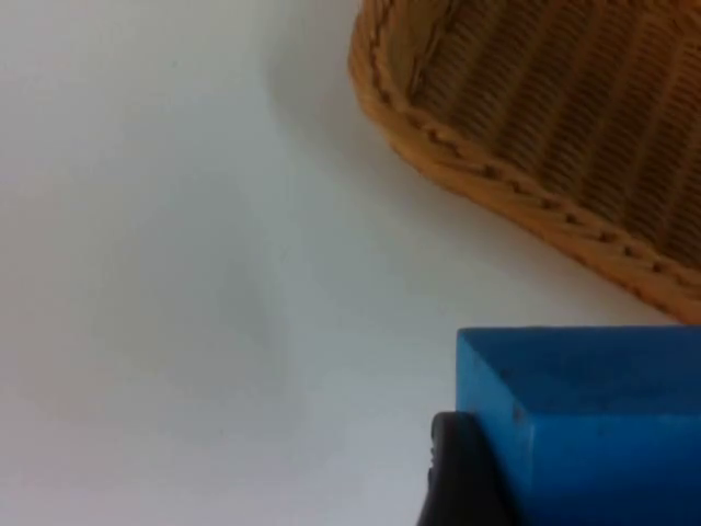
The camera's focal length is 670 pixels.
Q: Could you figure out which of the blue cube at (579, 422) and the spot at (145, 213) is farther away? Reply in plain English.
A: Depth comparison of the blue cube at (579, 422) and the spot at (145, 213): the farther is the spot at (145, 213).
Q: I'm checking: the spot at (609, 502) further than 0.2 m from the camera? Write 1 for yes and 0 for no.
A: 0
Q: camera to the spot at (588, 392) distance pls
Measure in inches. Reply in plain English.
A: The spot at (588, 392) has a depth from the camera of 3.6 in.
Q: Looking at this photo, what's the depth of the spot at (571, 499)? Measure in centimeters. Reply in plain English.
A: The spot at (571, 499) has a depth from the camera of 8.5 cm.
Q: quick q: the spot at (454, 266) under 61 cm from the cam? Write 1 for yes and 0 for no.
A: 1
